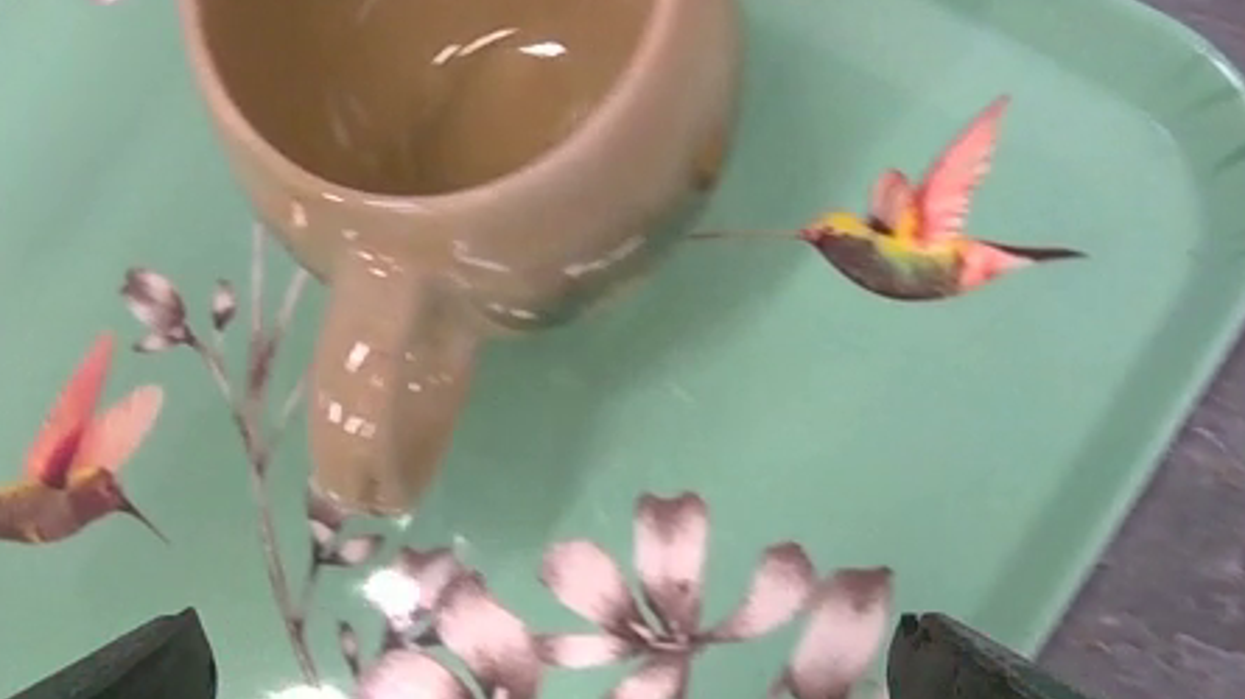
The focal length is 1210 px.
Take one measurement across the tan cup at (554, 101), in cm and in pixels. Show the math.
Physical size ≈ 8.7 cm
Opposite edges: (248, 189), (740, 48)
Apparent size = √((740 − 248)² + (189 − 48)²) = 512 px
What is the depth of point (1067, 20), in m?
0.259
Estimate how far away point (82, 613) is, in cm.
29.0
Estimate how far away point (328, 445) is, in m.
0.207
